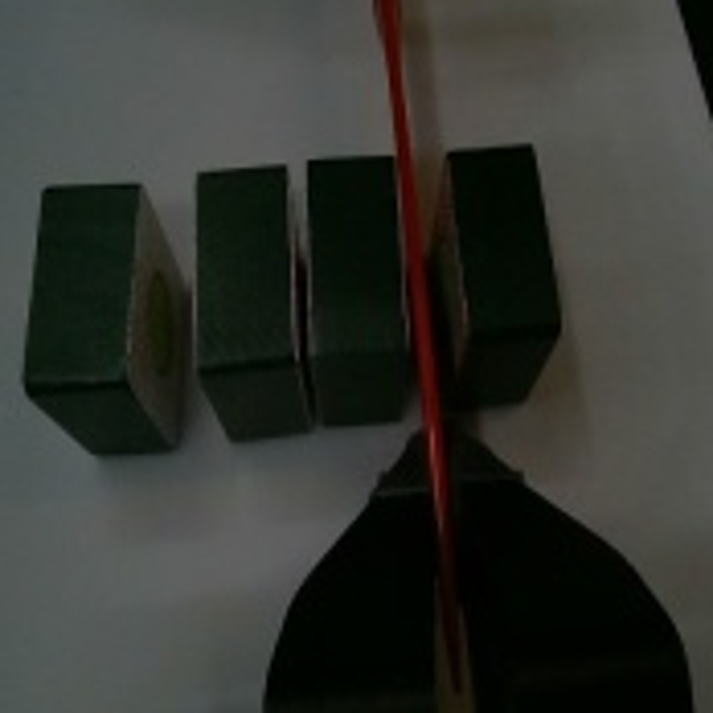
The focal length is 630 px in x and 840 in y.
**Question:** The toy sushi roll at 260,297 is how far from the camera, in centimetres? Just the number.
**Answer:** 13.2

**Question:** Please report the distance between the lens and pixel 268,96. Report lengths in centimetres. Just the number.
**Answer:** 19.3

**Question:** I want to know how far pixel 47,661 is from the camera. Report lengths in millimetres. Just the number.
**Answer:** 149

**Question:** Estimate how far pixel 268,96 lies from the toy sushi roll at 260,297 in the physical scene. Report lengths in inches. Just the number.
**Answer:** 3.1

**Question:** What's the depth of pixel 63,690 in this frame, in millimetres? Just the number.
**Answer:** 147

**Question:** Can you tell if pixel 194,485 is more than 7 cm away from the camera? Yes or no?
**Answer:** Yes

